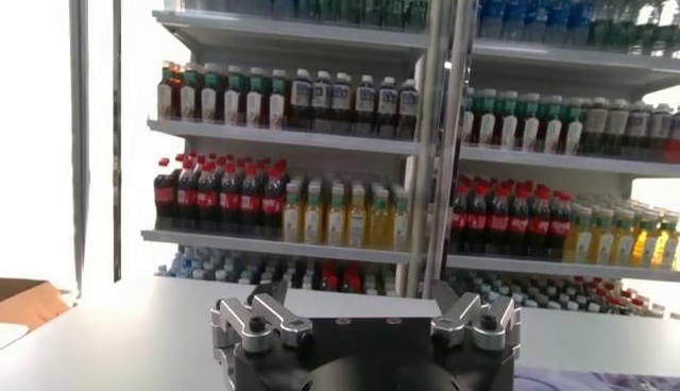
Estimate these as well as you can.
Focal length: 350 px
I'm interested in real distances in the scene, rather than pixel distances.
From the spot at 32,350 to the spot at 659,174 it is 164.1 cm.
The distance from the spot at 219,105 to the spot at 364,193 is 56.8 cm.
As far as I can tell, the spot at 150,54 is 166.9 cm from the camera.
Looking through the camera, the spot at 32,350 is about 40.0 cm away.
Compared with the spot at 659,174, the spot at 45,160 is farther from the lens by 63.2 cm.
Looking through the camera, the spot at 529,48 is about 115.3 cm away.
From the spot at 45,160 to the spot at 150,54 it is 80.2 cm.
The estimated depth of the spot at 219,105 from the camera is 115.6 cm.
